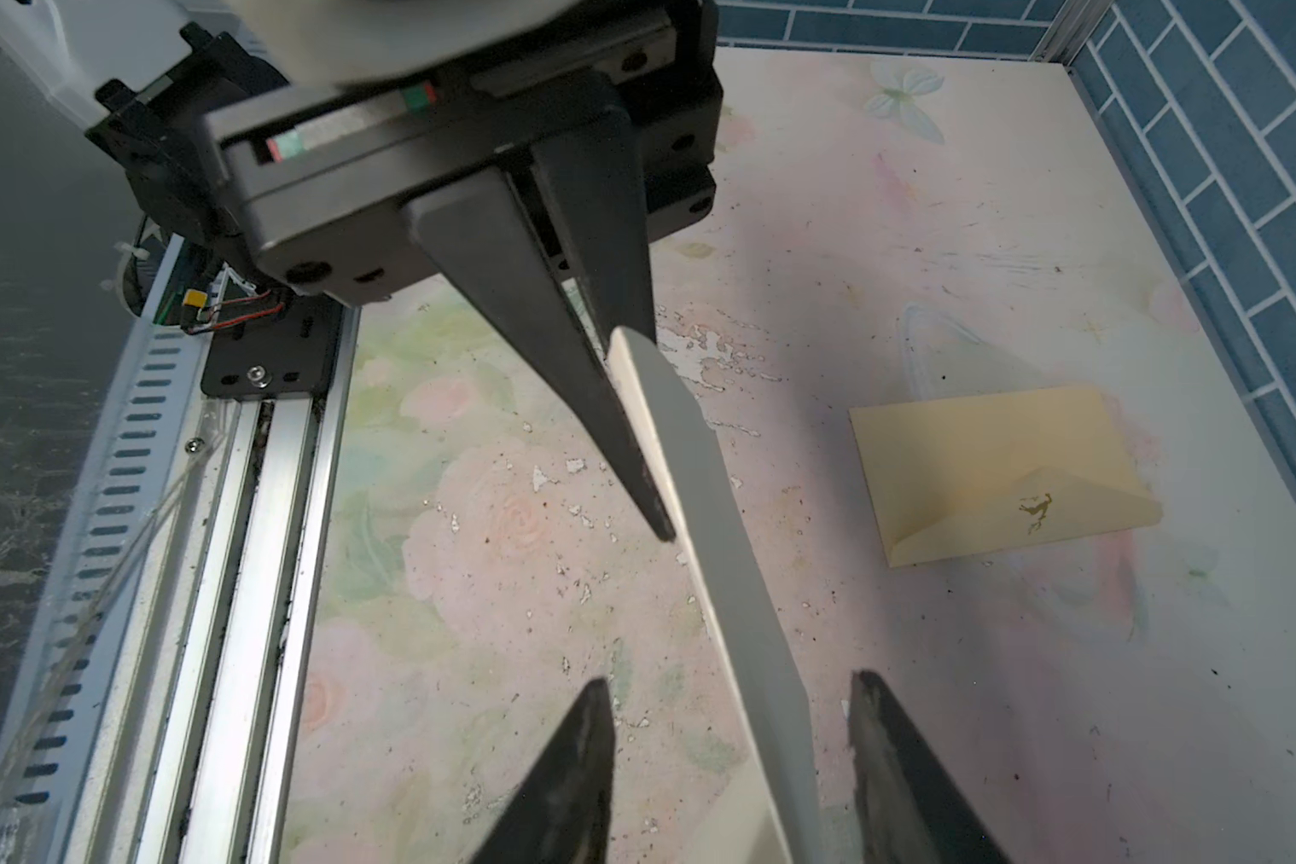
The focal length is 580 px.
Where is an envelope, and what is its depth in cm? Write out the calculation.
Pixel: (985, 471)
Edges: (995, 394), (1019, 546)
Apparent size = sqrt((1019 - 995)**2 + (546 - 394)**2) = 154 px
True size ~ 11.0 cm
Distance = focal length * true size / apparent size = 580 * 11.0 / 154 = 41.4 cm
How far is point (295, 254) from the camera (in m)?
0.11
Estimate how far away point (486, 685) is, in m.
0.33
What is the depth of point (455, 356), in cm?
40.9
